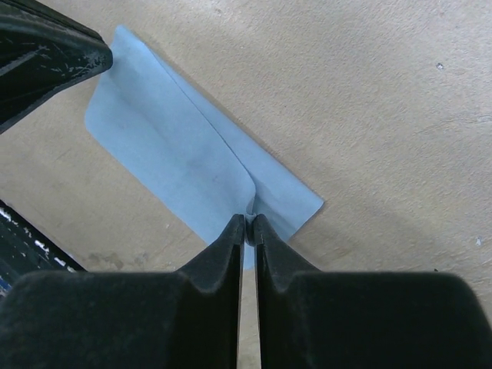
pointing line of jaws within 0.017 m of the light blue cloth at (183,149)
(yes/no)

No

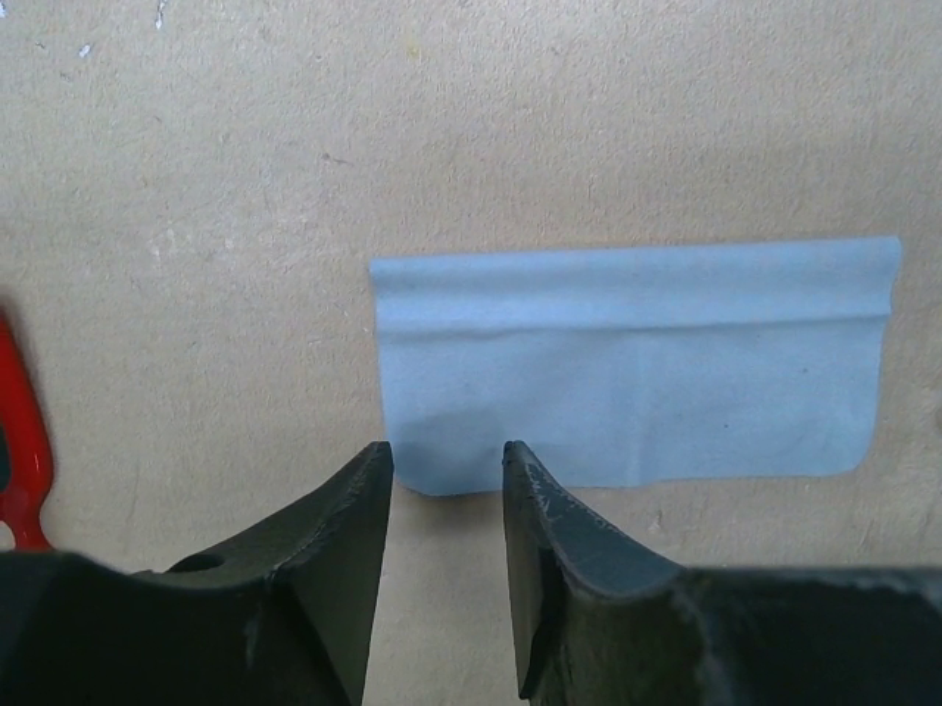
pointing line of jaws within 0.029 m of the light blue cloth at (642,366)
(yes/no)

No

